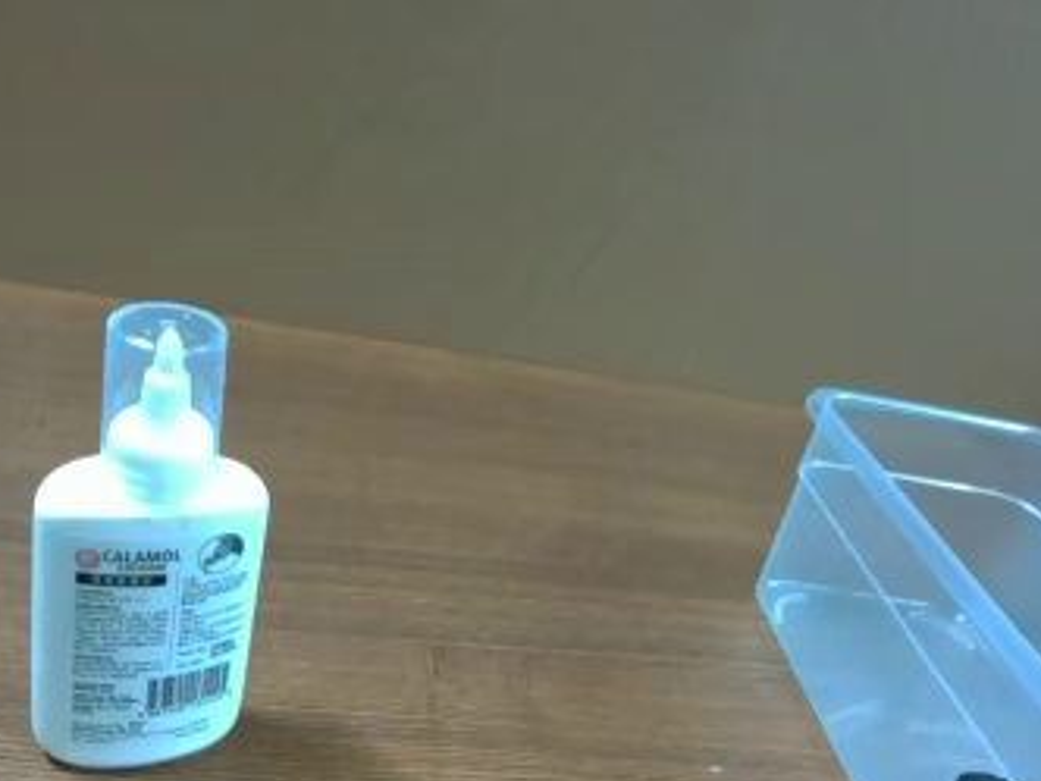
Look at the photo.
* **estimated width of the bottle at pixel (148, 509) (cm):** 5.9
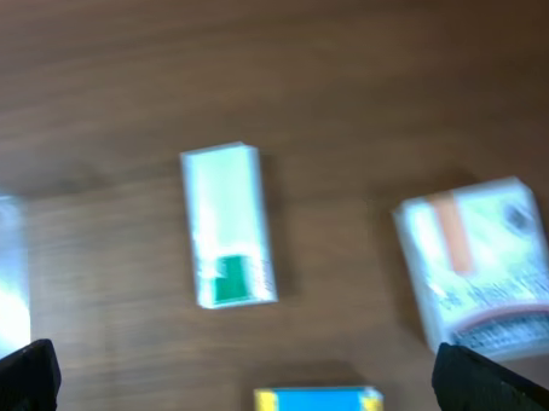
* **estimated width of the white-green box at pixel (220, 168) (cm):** 5.7
